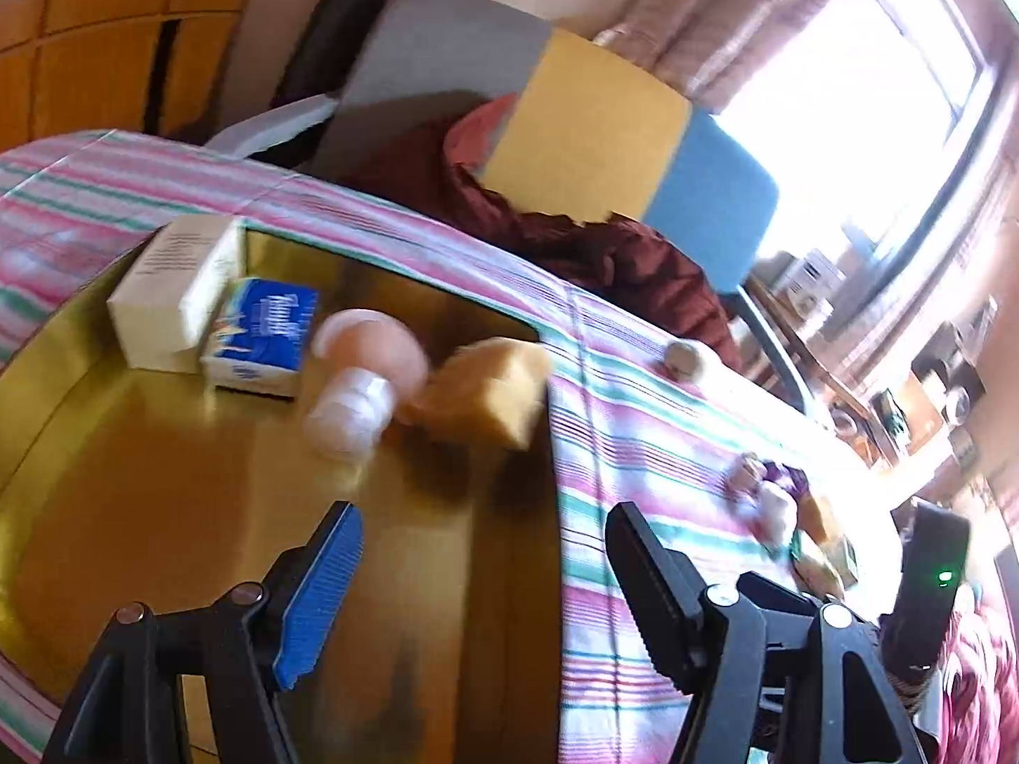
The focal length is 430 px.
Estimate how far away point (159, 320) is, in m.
0.175
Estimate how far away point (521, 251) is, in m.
0.693
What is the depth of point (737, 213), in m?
0.922
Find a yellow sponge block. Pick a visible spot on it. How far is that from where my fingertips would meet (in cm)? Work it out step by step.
Where the fingertips would meet: pixel (481, 502), depth ≈ 13.1 cm
Yellow sponge block: pixel (486, 392), depth ≈ 20.7 cm
Forward = object depth − fingertip depth = 20.7 − 13.1 = 7.6 cm
Right of the fingertips ≈ 0.2 cm
Down from the fingertips ≈ -3.4 cm
Total distance = √(forward² + right² + down²) = √(7.6² + 0.2² + (-3.4)²) = 8.3 cm
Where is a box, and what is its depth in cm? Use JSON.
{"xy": [162, 307], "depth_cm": 17.0}
